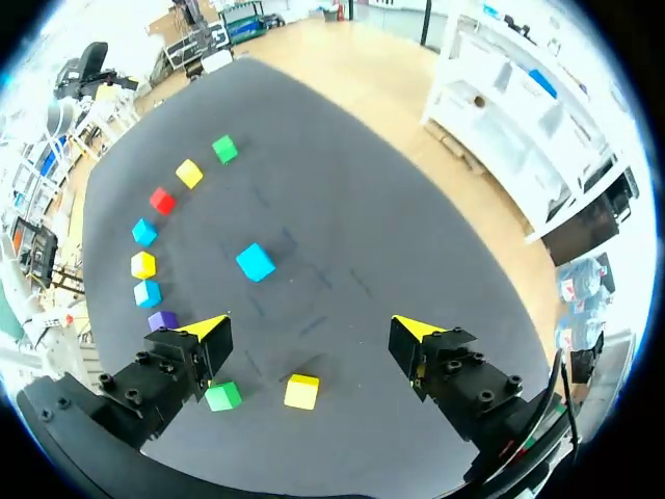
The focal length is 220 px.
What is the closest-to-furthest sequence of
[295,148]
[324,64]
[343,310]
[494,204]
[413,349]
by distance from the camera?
[413,349] → [343,310] → [295,148] → [494,204] → [324,64]

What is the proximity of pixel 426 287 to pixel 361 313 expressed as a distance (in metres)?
0.088

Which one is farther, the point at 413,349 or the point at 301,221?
the point at 301,221

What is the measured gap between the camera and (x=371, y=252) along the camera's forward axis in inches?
10.38

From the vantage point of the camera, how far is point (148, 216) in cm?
31.3

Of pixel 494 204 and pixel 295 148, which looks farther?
pixel 494 204

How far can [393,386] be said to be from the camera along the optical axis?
20.5 cm

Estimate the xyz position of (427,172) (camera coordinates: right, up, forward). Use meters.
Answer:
(0.632, 0.407, 1.118)

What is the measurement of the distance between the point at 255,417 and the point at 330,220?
27.5 cm

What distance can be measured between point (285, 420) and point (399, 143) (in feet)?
4.614

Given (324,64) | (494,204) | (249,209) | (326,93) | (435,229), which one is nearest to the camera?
(435,229)

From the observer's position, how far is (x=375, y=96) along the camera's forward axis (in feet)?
4.541

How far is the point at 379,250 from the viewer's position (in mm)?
263

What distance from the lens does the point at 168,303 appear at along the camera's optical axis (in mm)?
258

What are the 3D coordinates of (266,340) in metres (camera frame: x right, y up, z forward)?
(-0.061, -0.116, 0.236)

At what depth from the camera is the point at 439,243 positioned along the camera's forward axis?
0.851 ft

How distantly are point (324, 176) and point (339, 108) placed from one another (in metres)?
0.166

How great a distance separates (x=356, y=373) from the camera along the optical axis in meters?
0.215

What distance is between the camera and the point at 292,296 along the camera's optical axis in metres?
0.252

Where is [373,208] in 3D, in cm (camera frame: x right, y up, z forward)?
(7.3, 4.5, 28.3)

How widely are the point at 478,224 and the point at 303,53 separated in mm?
2345

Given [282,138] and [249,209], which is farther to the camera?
[282,138]

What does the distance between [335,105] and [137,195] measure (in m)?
0.439
